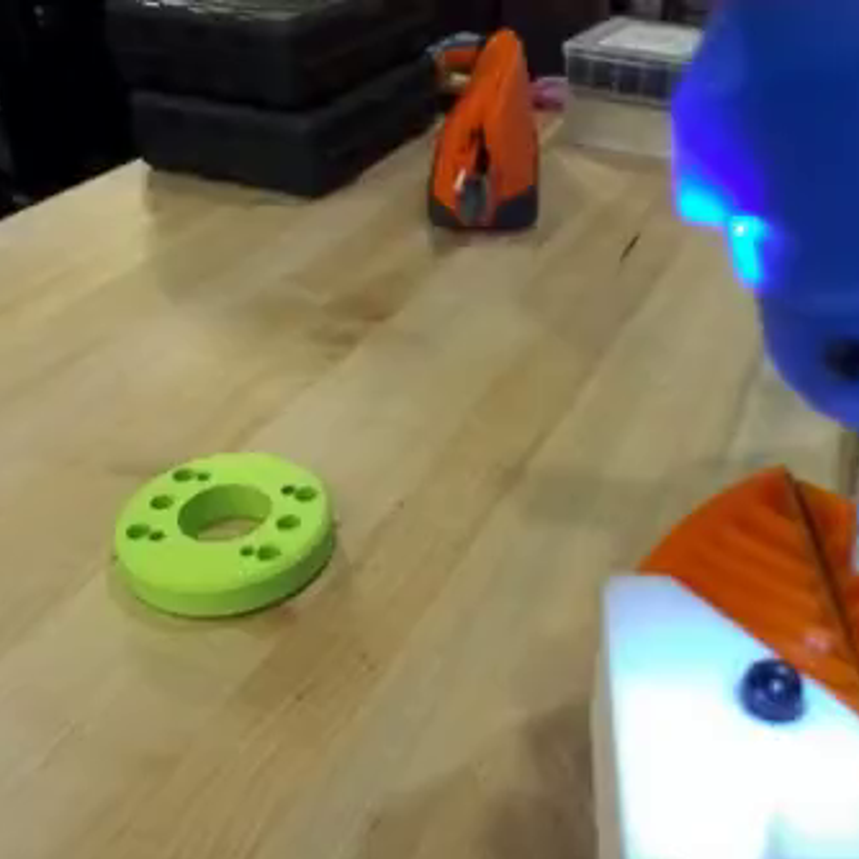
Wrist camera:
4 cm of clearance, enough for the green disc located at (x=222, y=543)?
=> No
